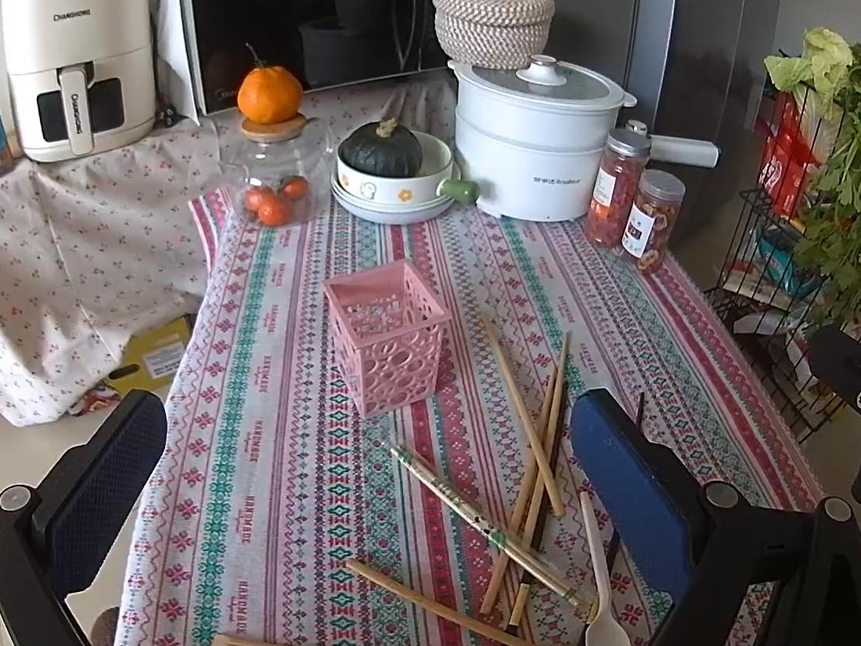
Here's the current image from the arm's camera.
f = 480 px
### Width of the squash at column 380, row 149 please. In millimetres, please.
The estimated width of the squash at column 380, row 149 is 106 mm.

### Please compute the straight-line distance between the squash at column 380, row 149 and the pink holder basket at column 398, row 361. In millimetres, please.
The squash at column 380, row 149 and the pink holder basket at column 398, row 361 sit about 312 mm from each other.

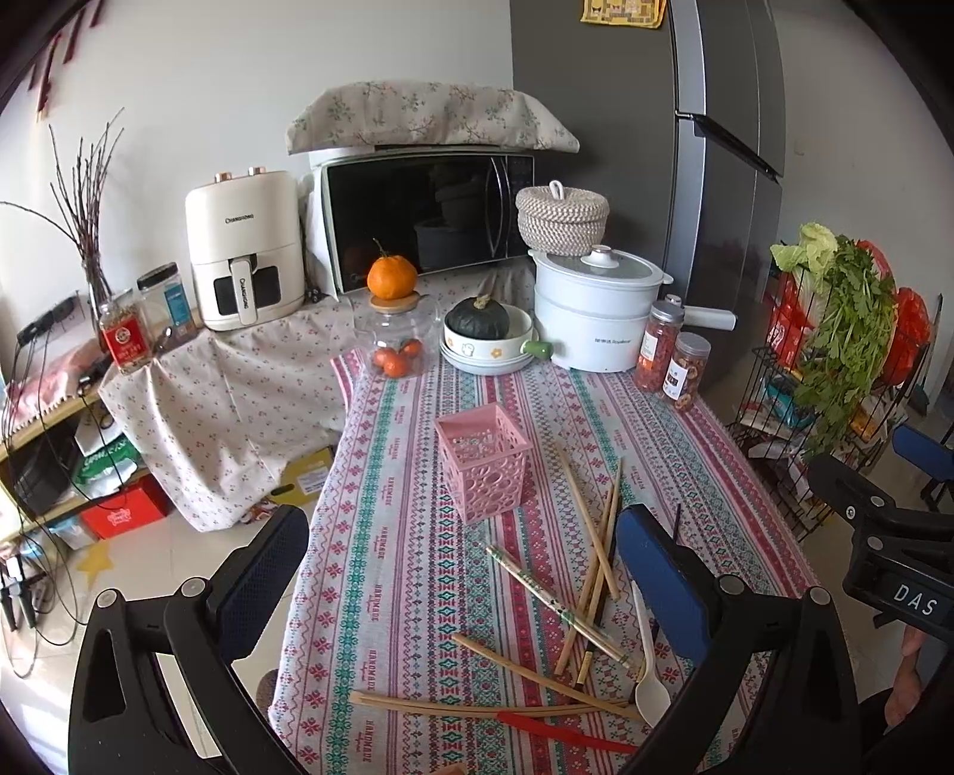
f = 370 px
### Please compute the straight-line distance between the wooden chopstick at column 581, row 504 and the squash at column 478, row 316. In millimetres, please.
The wooden chopstick at column 581, row 504 and the squash at column 478, row 316 sit about 340 mm from each other.

